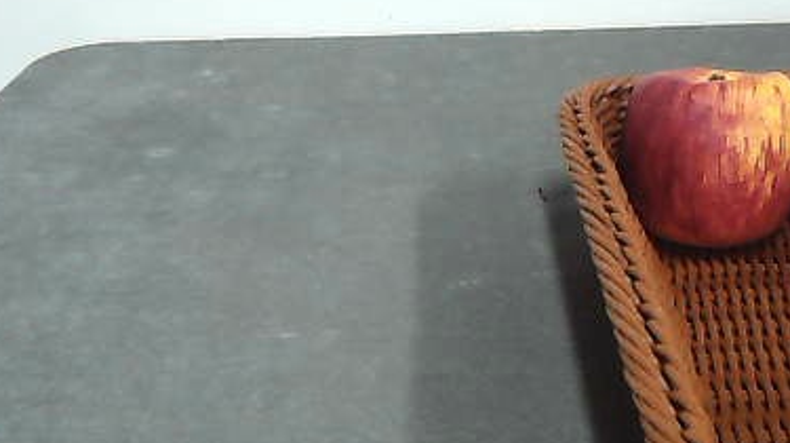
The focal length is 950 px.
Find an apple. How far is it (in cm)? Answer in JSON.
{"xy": [713, 138], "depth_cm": 35.9}
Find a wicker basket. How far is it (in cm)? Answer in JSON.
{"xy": [742, 342], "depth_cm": 34.2}
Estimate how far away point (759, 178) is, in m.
0.360
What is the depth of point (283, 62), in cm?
66.9
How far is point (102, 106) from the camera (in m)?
0.610
